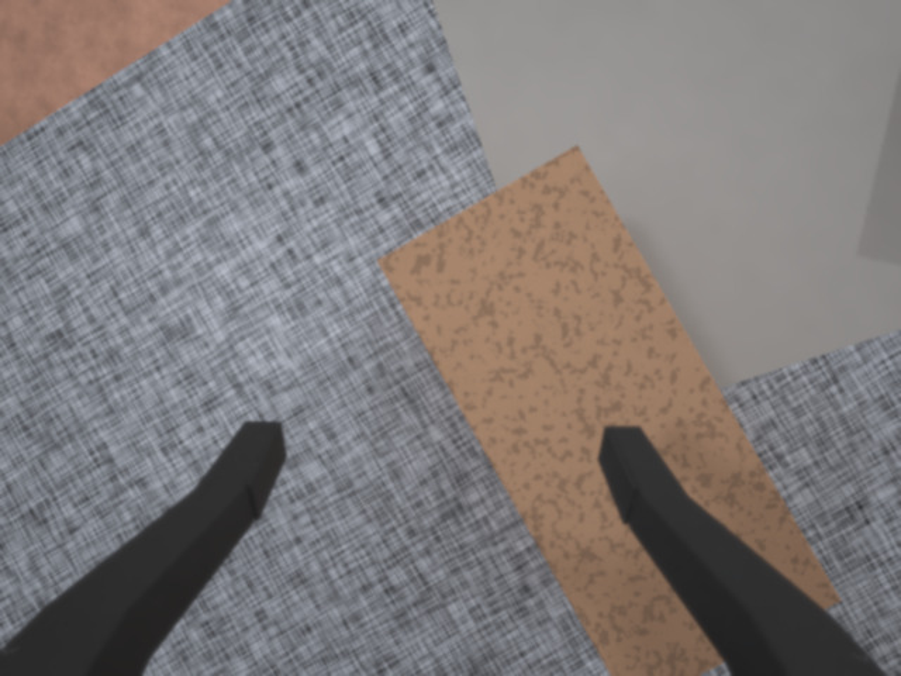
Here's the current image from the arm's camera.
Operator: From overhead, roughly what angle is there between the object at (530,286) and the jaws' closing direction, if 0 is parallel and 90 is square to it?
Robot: 60°
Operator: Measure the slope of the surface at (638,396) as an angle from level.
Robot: 0°
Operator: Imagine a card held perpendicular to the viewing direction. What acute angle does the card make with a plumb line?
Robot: 88°
